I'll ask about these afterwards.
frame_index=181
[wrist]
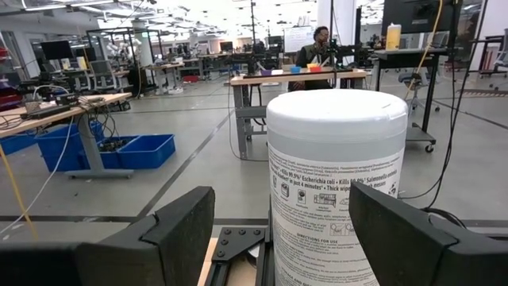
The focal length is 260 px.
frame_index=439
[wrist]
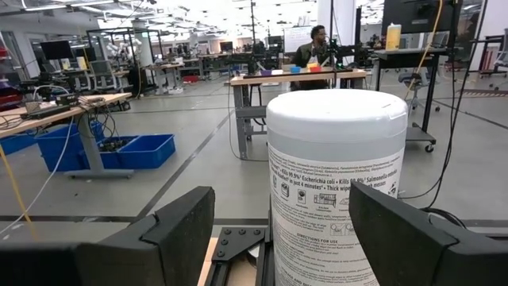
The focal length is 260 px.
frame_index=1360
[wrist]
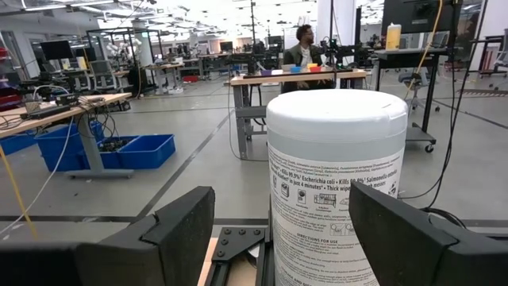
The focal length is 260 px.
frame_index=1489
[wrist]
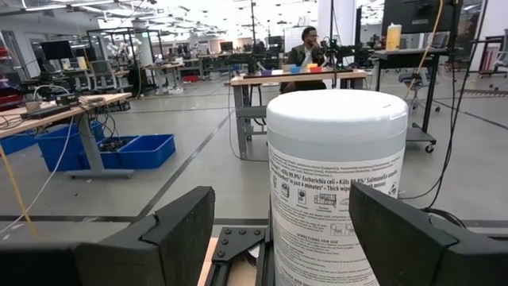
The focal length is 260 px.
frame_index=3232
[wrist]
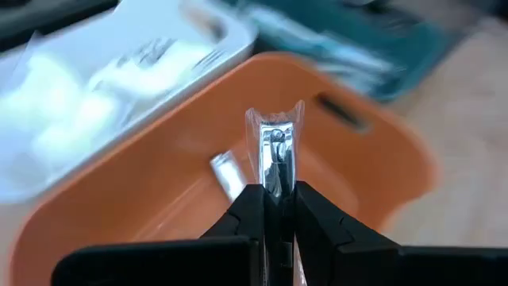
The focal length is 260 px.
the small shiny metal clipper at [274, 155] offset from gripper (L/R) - 3 millimeters to the left.
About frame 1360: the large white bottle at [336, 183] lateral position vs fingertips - 43 millimeters to the right.
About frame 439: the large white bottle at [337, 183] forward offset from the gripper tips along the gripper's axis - 56 millimeters.
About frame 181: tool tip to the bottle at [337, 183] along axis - 56 millimeters.
